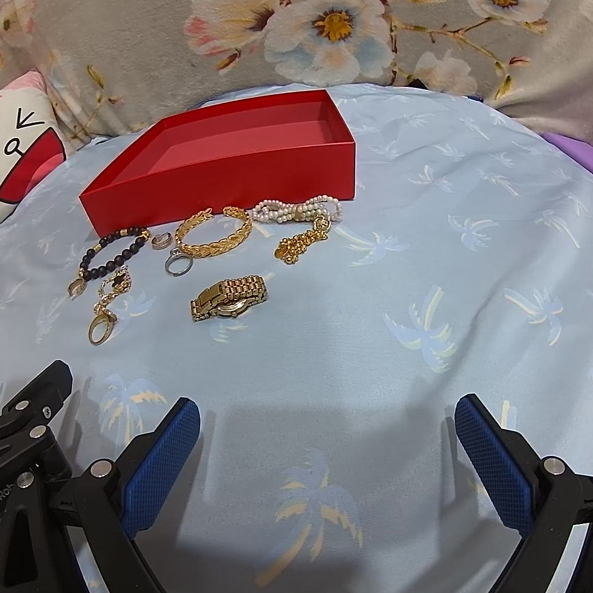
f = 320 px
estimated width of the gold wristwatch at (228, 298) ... 0.020 m
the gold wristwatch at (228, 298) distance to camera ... 0.163 m
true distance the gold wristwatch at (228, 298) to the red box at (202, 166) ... 0.117 m
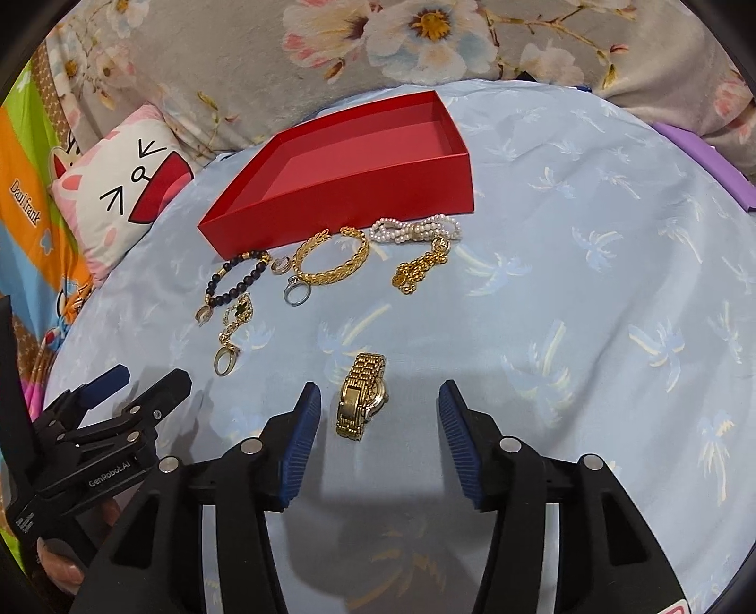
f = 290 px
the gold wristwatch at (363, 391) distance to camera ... 0.128 m
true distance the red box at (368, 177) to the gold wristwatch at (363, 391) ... 0.143 m
